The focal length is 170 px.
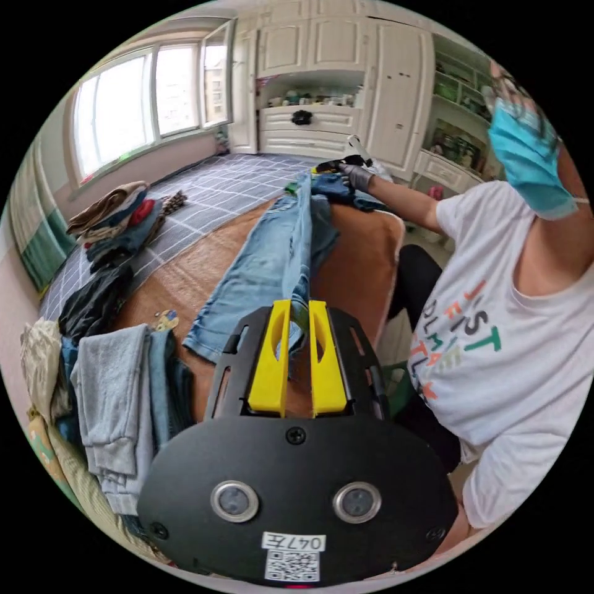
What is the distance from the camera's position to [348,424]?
0.05 meters

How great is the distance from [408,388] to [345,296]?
0.41 m

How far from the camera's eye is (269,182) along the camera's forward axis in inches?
40.96

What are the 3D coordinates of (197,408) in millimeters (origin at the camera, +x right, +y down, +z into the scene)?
(-193, 204, 262)

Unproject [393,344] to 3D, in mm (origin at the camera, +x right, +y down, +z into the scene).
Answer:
(609, 275, 996)

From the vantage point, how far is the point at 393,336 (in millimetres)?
1022

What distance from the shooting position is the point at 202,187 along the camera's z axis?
1033 mm

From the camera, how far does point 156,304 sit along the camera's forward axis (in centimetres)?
40.5

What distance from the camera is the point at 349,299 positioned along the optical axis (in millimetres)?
460

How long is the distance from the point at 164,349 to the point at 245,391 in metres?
0.34

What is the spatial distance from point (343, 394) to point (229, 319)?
1.192ft

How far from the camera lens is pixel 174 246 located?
56.7cm

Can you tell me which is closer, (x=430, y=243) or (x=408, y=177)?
(x=408, y=177)

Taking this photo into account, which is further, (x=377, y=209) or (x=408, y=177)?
(x=408, y=177)

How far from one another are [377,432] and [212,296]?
1.509 feet

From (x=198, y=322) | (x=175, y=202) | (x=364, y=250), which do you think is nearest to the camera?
(x=198, y=322)

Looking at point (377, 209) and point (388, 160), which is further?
point (388, 160)

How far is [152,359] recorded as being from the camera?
258 mm

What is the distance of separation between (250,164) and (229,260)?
1.53 m

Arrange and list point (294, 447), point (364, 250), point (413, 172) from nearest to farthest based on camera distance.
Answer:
point (294, 447), point (364, 250), point (413, 172)

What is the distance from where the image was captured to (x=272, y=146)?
145.1 centimetres

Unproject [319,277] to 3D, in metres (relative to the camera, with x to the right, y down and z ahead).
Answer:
(0.061, -0.068, 0.499)

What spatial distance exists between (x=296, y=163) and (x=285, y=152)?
0.905 feet
